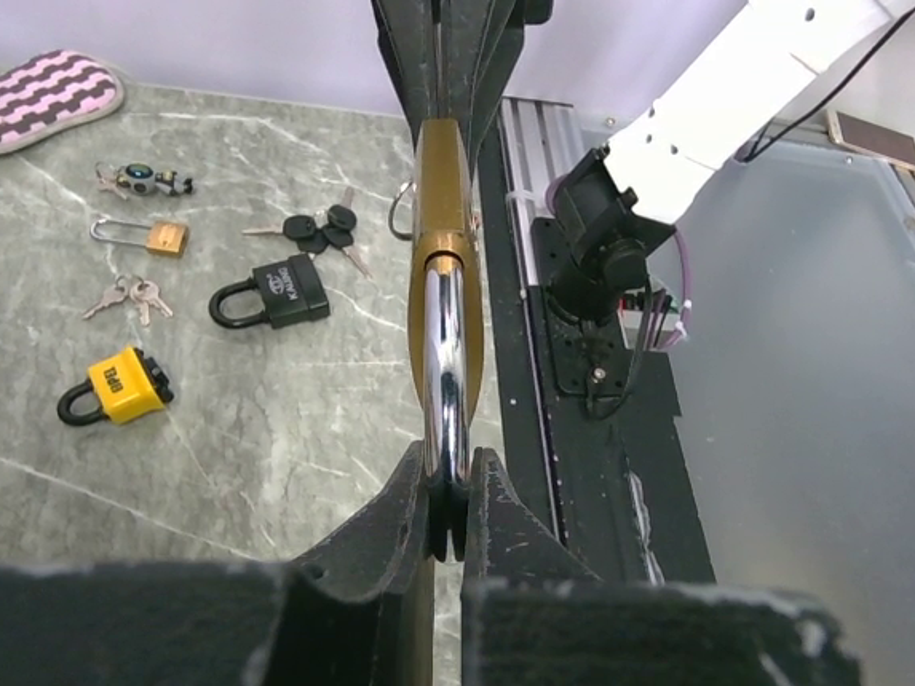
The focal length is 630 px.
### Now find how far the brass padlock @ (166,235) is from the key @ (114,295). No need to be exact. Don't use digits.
Seven centimetres

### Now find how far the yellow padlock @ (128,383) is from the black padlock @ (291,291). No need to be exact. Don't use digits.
Fourteen centimetres

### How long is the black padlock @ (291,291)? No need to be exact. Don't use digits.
Nine centimetres

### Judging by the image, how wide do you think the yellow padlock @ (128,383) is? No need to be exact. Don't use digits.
Five centimetres

